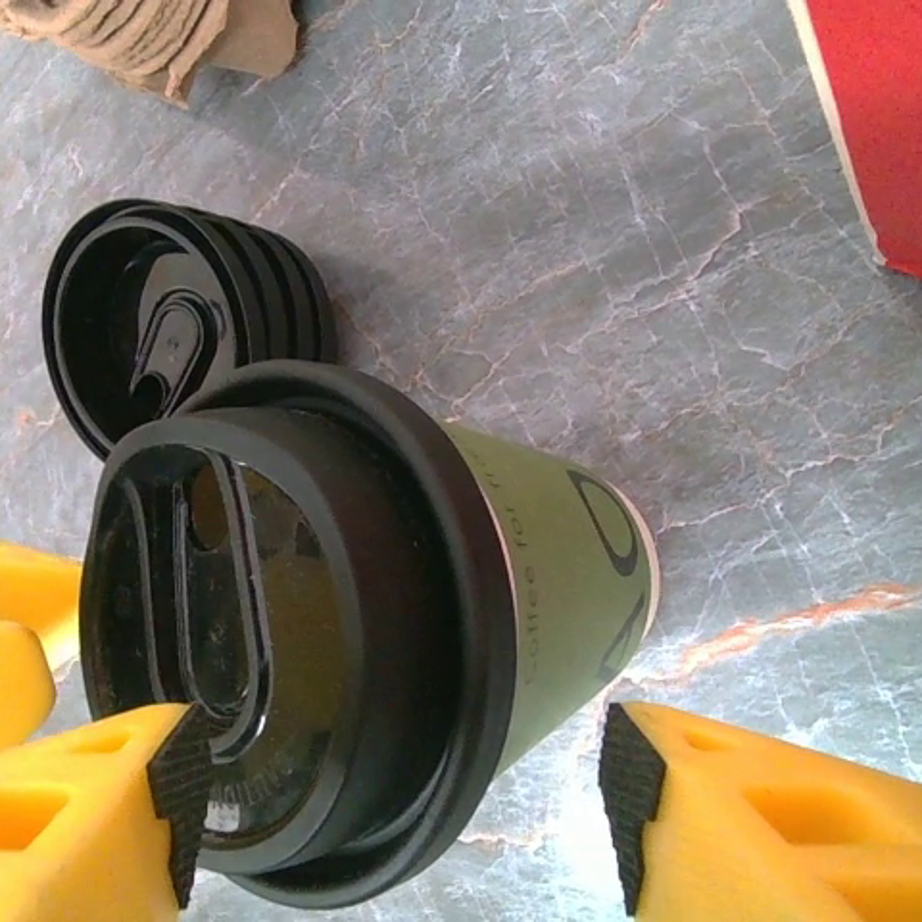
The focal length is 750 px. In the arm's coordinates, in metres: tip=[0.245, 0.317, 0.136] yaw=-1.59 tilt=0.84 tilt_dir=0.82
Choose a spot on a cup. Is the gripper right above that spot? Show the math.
Cup: pixel (548, 577)
Going straight down, the gripper lands at: (445, 722)
Offset right in the picture ≈ -0.001 m
Offset up in the picture ≈ 0.017 m
Picture right, in the arm's axes = (cos(yaw), sin(yaw)) = (cos(-1.59), sin(-1.59)) = (-0.019, -1.000)
Picture up, in the arm's axes = (-sin(yaw), cos(yaw)) = (1.000, -0.019)
Move = offset right * picture right + offset up * picture up = -0.001 * (-0.019, -1.000) + 0.017 * (1.000, -0.019) = (0.017, 0.001) m
New position = tip + move = (0.245, 0.317) + (0.017, 0.001) = (0.262, 0.318) m
Length of the move = sqrt(0.017^2 + 0.001^2) = 0.017 m
Lined up (within 0.02 m)? 0.017 < 0.02, so yes
